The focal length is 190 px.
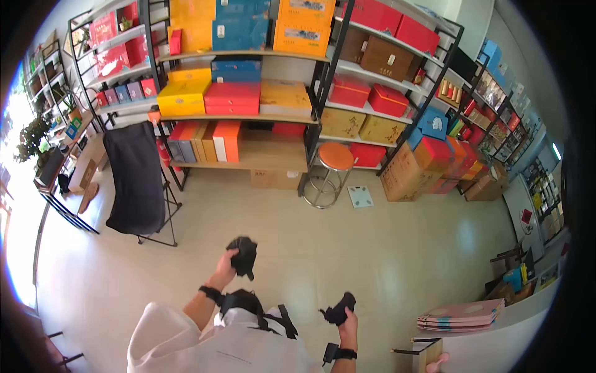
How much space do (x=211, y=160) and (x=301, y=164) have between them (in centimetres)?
70.7

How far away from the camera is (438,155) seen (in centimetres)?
126.7

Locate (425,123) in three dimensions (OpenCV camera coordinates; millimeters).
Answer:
(1263, -552, 1320)

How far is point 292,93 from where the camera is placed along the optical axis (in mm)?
1258

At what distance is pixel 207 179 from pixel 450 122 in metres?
2.457

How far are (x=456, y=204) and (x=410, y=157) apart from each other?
3.178ft

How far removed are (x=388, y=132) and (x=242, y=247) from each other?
1.579 meters

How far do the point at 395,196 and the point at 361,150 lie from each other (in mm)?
625

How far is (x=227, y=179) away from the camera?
1592 mm

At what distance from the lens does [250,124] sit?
1.525 metres

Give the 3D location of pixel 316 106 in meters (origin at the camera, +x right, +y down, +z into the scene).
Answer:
(0.233, -0.583, 1.320)

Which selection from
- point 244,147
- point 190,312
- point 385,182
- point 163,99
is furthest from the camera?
point 385,182

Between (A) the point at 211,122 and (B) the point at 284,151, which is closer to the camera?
(A) the point at 211,122

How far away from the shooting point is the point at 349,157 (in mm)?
1354

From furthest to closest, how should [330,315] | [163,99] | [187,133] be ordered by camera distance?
[187,133], [163,99], [330,315]

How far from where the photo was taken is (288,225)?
151.0 cm

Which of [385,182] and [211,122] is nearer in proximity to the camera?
[211,122]

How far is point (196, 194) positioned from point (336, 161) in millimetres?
1268

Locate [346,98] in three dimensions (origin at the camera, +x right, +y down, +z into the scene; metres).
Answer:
(0.463, -0.653, 1.281)

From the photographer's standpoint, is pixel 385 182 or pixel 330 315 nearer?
pixel 330 315

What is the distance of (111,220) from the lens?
3.292 ft

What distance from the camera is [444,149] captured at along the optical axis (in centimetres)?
125.0

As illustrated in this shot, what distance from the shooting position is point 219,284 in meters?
0.471
